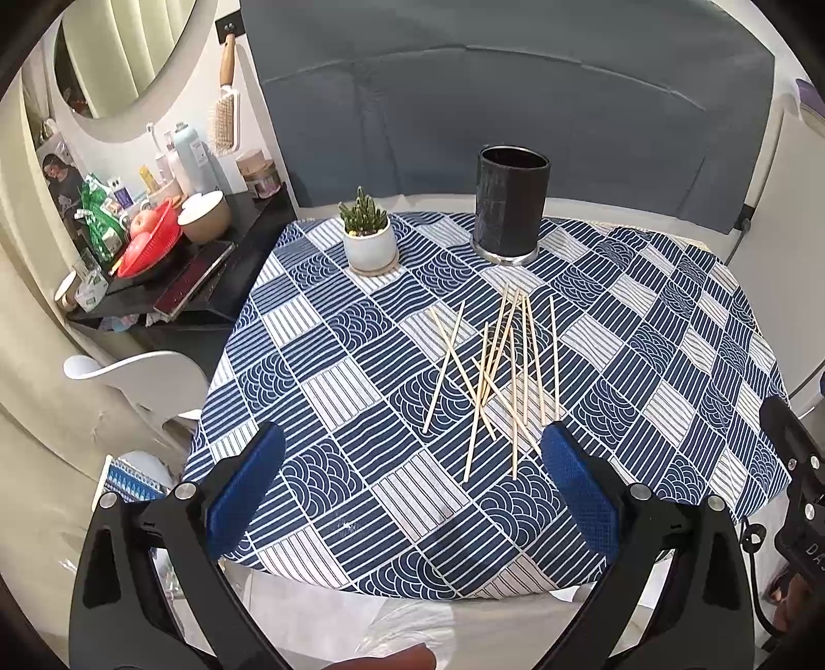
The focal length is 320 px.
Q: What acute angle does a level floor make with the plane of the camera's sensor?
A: 37 degrees
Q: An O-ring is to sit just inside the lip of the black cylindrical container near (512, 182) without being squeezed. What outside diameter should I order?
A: 3.7 in
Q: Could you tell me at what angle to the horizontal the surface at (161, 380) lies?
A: 80 degrees
